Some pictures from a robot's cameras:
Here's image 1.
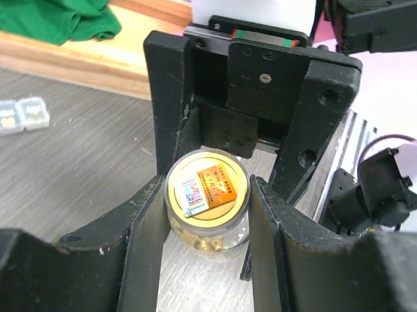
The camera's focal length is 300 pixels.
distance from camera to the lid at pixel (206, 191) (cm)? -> 13.0cm.
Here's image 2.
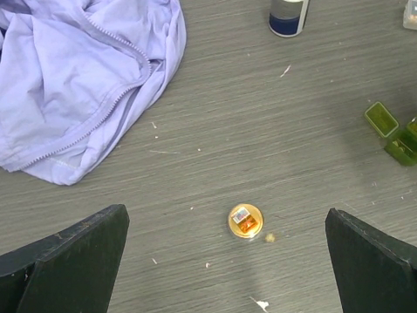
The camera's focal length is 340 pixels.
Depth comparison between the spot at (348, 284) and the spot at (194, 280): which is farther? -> The spot at (194, 280).
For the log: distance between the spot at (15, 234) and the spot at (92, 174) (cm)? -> 10.5cm.
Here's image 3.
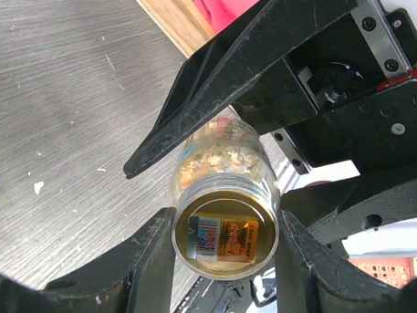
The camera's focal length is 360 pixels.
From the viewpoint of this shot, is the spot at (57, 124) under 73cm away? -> Yes.
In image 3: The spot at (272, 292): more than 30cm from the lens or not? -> Yes.
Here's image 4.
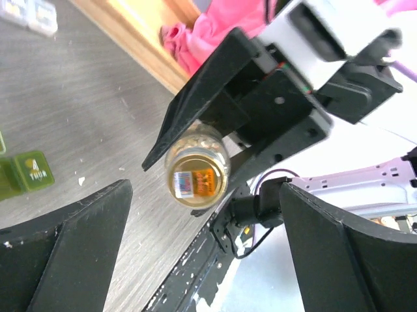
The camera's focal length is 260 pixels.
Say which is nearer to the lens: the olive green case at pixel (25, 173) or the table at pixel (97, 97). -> The olive green case.
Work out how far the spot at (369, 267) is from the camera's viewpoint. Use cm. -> 6.8cm.
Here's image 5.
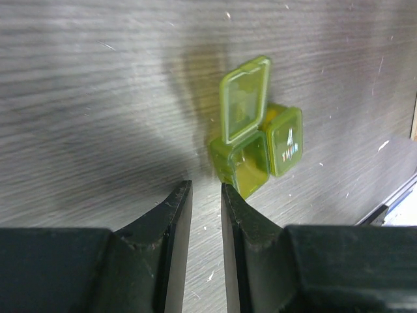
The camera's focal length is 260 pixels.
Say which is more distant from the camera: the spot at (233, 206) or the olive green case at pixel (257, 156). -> The olive green case at pixel (257, 156).
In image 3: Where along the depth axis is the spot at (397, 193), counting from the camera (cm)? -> 15.3cm.
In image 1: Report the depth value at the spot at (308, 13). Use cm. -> 13.3cm.
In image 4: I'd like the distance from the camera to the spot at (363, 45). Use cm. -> 13.5cm.
